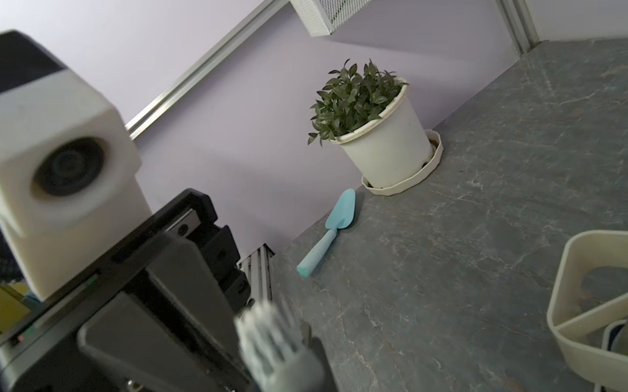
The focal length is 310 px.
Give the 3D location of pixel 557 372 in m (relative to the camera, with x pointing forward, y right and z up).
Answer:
(0.282, 0.197, -0.134)

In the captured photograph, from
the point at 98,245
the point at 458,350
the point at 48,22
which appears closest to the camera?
the point at 98,245

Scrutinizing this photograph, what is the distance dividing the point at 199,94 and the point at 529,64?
638 millimetres

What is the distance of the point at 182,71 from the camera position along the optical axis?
1.938ft

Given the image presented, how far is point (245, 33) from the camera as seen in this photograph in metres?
0.577

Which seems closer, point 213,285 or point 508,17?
point 213,285

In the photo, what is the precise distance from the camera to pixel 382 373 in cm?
36.9

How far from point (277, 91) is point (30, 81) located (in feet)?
1.961

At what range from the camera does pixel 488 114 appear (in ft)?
1.925

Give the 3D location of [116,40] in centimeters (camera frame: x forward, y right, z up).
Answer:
(55.1, -37.5, 27.5)

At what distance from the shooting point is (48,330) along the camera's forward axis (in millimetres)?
108

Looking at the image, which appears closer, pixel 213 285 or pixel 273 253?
pixel 213 285

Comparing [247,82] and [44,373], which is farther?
[247,82]

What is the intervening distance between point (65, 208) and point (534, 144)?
0.550 metres

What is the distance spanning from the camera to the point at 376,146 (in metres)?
0.542

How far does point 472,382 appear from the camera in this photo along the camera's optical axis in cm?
31.2

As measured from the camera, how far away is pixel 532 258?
1.180 feet

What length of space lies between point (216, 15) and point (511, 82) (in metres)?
0.569

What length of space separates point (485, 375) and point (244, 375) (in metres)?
0.283

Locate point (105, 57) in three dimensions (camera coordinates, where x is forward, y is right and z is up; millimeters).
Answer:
(556, -400, 247)

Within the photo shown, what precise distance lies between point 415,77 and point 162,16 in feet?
1.734

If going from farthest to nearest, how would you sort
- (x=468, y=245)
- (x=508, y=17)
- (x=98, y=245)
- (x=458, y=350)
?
(x=508, y=17) → (x=468, y=245) → (x=458, y=350) → (x=98, y=245)

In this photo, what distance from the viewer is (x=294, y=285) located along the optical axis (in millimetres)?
585
